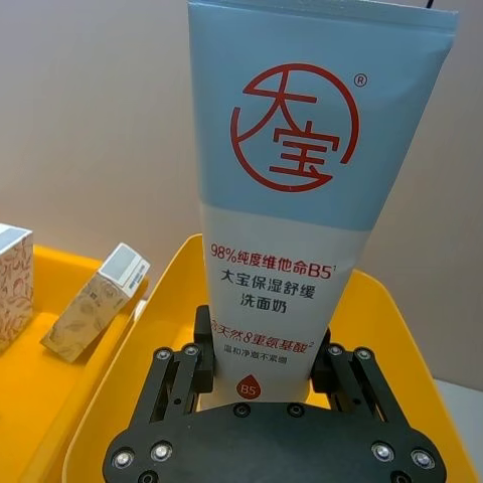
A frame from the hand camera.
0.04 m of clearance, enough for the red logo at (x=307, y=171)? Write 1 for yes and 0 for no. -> 1
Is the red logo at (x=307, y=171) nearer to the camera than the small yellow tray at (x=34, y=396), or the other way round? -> the red logo
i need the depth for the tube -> ~0.086 m
